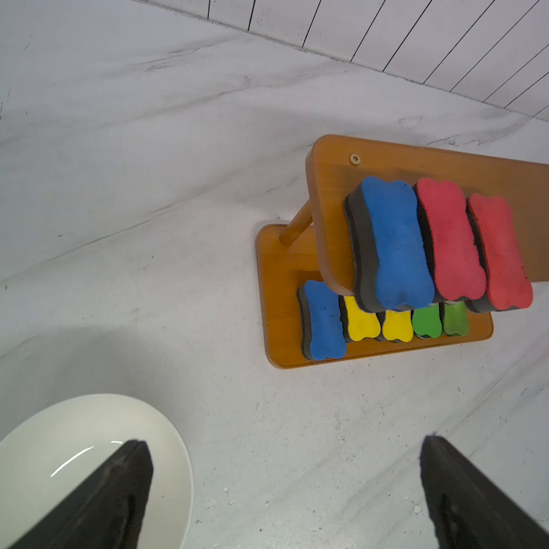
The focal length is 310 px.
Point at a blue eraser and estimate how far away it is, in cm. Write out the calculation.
Pixel: (323, 344)
Edge pixels: (302, 321), (340, 318)
Size in pixels = √((340 - 302)² + (321 - 318)²) = 38 px
True size ≈ 3.6 cm
Depth = focal length · true size / size in pixels = 310 · 3.6 / 38 = 29.4 cm
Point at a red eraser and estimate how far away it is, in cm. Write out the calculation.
Pixel: (460, 277)
Edge pixels: (441, 182), (464, 297)
Size in pixels = √((464 - 441)² + (297 - 182)²) = 117 px
True size ≈ 6.7 cm
Depth = focal length · true size / size in pixels = 310 · 6.7 / 117 = 17.8 cm
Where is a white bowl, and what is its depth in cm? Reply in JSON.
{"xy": [12, 475], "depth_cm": 18.8}
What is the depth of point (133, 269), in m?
0.27
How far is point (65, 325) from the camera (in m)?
0.25
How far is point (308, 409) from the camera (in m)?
0.29
